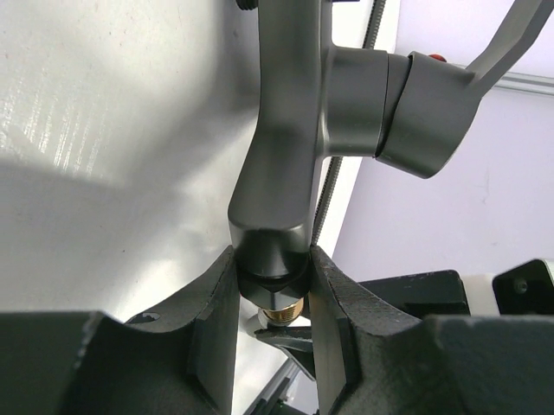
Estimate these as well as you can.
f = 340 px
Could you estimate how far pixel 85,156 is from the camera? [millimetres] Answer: ~98 millimetres
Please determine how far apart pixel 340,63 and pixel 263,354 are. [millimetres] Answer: ~364 millimetres
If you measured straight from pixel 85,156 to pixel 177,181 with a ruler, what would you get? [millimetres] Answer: ~48 millimetres
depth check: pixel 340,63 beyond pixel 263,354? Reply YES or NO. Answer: NO
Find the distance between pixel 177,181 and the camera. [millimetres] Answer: ~143 millimetres
